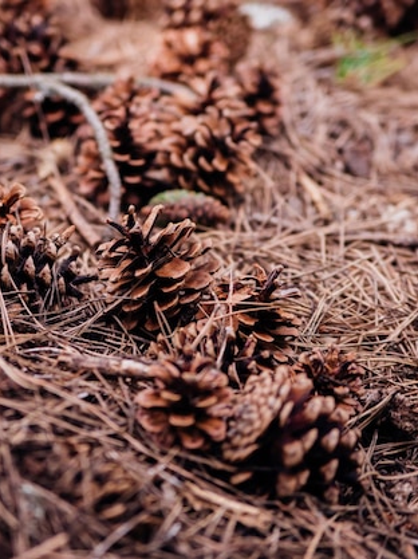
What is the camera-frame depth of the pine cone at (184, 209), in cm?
66.5
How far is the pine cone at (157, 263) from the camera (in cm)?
58.5
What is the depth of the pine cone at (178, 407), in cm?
53.8
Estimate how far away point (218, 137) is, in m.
0.682
